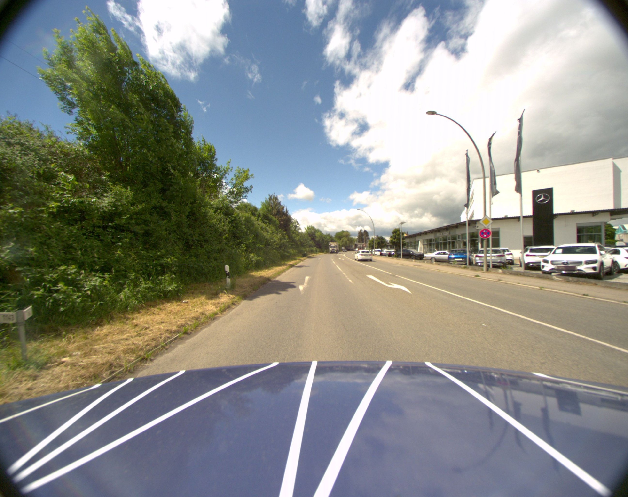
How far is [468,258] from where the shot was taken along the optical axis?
17881mm

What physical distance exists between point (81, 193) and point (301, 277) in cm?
952

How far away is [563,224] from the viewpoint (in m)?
26.0

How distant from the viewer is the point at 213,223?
1309 centimetres

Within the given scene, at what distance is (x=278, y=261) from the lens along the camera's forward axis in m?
20.7

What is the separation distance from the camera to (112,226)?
21.4 ft

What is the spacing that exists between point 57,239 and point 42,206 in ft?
2.97

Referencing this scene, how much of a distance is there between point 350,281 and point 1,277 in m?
10.6

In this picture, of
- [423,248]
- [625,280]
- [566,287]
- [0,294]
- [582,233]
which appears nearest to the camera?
[0,294]

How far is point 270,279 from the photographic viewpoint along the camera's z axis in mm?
11362

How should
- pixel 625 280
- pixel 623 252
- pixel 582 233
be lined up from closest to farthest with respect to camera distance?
pixel 625 280 < pixel 623 252 < pixel 582 233

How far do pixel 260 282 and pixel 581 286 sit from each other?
517 inches

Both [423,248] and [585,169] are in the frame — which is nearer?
[585,169]

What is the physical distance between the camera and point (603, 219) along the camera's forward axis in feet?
80.1

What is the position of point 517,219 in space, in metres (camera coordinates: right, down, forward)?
(25.78, -4.06, 28.16)

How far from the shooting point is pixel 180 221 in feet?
31.0

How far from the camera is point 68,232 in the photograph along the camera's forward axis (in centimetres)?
582

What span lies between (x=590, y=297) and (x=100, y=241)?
50.7 ft

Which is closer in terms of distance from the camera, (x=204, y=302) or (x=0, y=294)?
(x=0, y=294)

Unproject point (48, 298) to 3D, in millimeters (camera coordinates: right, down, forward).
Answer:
(-5302, 946, 4388)

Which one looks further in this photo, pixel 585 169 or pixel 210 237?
pixel 585 169

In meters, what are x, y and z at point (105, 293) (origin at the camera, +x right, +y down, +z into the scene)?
(-5.05, 1.02, 5.30)

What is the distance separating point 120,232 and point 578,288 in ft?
54.8
